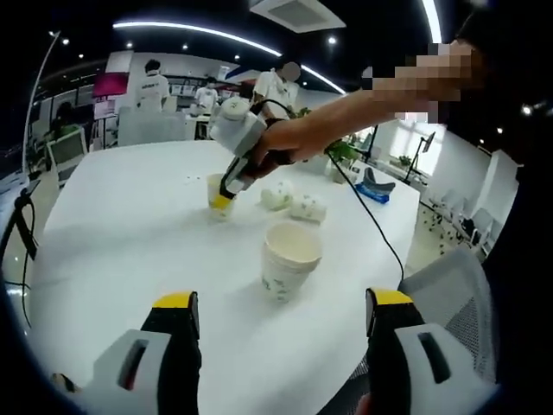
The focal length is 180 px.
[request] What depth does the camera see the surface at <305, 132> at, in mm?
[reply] Looks like 238 mm.
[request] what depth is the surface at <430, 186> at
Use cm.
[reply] Looks like 359 cm.
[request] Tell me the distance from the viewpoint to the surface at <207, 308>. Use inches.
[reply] Roughly 8 in.
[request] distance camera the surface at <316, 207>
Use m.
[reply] Roughly 0.44 m from the viewpoint.
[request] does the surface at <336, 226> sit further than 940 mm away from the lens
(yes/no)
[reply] no
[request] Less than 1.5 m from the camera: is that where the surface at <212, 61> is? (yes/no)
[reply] no
